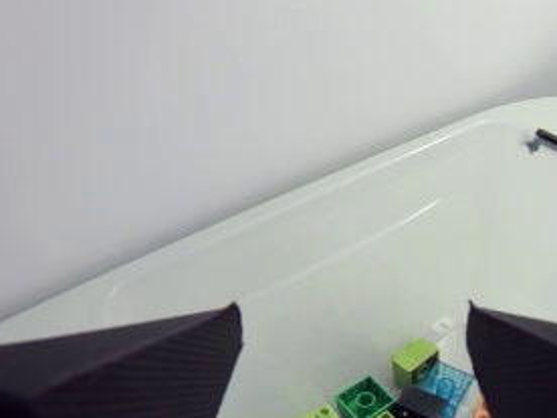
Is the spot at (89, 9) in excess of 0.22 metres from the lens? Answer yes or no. Yes
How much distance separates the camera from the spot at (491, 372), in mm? Its depth is about 85 millimetres.
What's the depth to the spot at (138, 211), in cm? 49 centimetres from the camera.
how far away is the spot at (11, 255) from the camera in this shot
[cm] Roughly 44 centimetres from the viewpoint.
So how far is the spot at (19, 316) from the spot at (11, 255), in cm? The distance is about 7 centimetres.
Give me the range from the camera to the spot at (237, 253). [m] Estimated at 0.23 metres.
